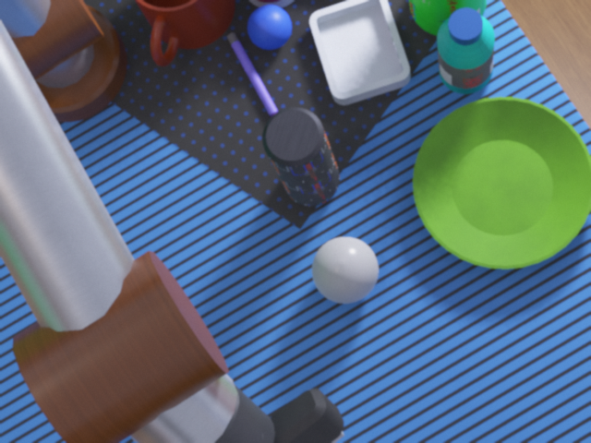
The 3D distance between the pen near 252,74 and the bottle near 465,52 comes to 21.9 cm.
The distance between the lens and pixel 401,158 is 111.6 cm.
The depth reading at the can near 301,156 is 98.8 cm.
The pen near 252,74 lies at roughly 114.9 cm from the camera.
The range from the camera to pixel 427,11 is 109.2 cm.
